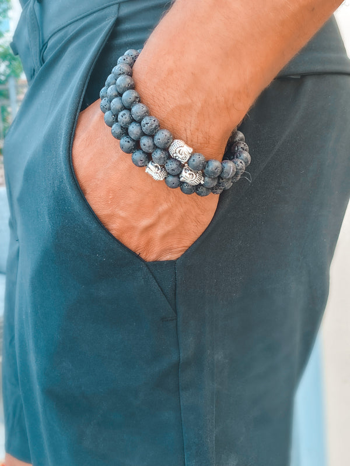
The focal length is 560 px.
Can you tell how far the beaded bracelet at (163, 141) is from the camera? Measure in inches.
10.7
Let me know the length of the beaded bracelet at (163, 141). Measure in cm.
8.0
